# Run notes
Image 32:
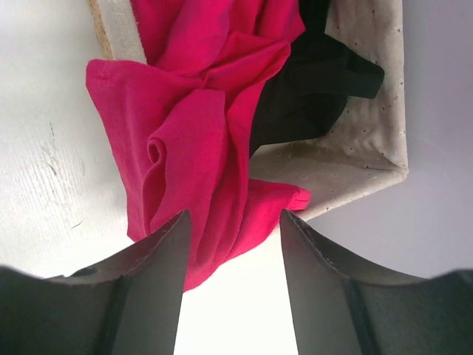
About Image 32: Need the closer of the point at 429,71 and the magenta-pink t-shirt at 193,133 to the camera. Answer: the magenta-pink t-shirt at 193,133
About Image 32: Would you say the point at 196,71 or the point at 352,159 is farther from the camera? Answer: the point at 352,159
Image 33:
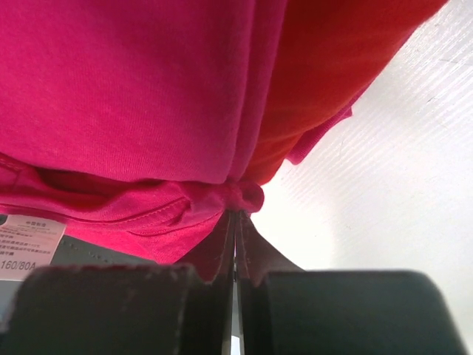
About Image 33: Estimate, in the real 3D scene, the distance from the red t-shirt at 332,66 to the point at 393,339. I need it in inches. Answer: 3.2 in
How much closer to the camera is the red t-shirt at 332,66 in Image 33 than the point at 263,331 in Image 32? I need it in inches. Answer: 15.4 in
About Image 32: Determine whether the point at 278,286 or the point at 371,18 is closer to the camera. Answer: the point at 371,18
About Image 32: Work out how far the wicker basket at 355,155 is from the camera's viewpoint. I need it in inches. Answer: 13.4 in
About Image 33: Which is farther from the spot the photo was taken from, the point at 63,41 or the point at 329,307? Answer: the point at 63,41
